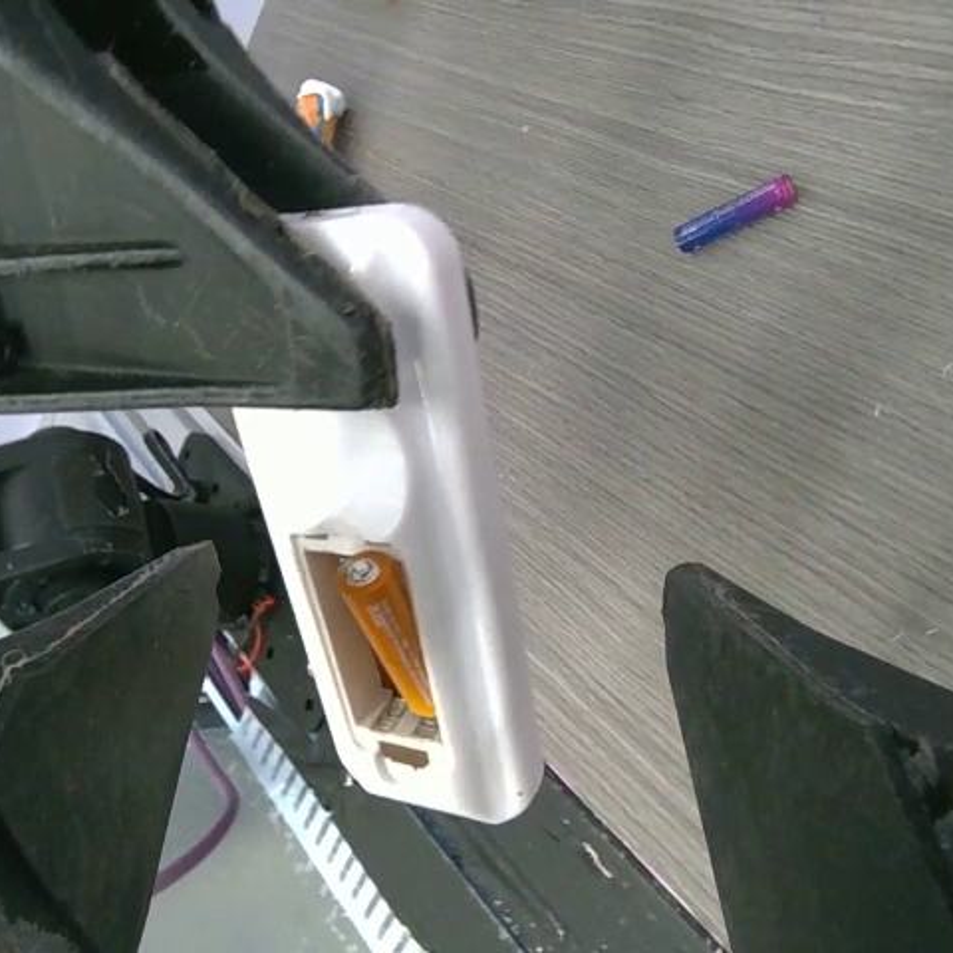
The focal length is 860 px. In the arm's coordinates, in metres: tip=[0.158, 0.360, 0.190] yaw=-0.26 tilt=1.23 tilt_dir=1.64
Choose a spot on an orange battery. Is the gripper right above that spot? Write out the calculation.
Orange battery: at (370, 574)
Spot straight below the gripper: (459, 579)
Error right in the picture: about -0.016 m
Error up in the picture: about 0.001 m
Picture right, in the arm's axes = (cos(yaw), sin(yaw)) = (cos(-0.26), sin(-0.26)) = (0.966, -0.257)
Picture up, in the arm's axes = (-sin(yaw), cos(yaw)) = (0.257, 0.966)
Move = error right * picture right + error up * picture up = -0.016 * (0.966, -0.257) + 0.001 * (0.257, 0.966) = (-0.015, 0.005) m
New position = tip + move = (0.158, 0.360) + (-0.015, 0.005) = (0.143, 0.365) m
Distance to move = sqrt((-0.015)^2 + 0.005^2) = 0.016 m
Lined up (within 0.02 m)? 0.016 < 0.02, so yes
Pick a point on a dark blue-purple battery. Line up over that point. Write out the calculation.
Dark blue-purple battery: at (773, 197)
Spot straight below the gripper: (459, 579)
Error right in the picture: about 0.003 m
Error up in the picture: about 0.144 m
Picture right, in the arm's axes = (cos(yaw), sin(yaw)) = (cos(-0.26), sin(-0.26)) = (0.966, -0.257)
Picture up, in the arm's axes = (-sin(yaw), cos(yaw)) = (0.257, 0.966)
Move = error right * picture right + error up * picture up = 0.003 * (0.966, -0.257) + 0.144 * (0.257, 0.966) = (0.040, 0.138) m
New position = tip + move = (0.158, 0.360) + (0.040, 0.138) = (0.198, 0.498) m
Distance to move = sqrt(0.040^2 + 0.138^2) = 0.144 m
Lined up to begin with (within 0.02 m)? 0.144 >= 0.02, so no
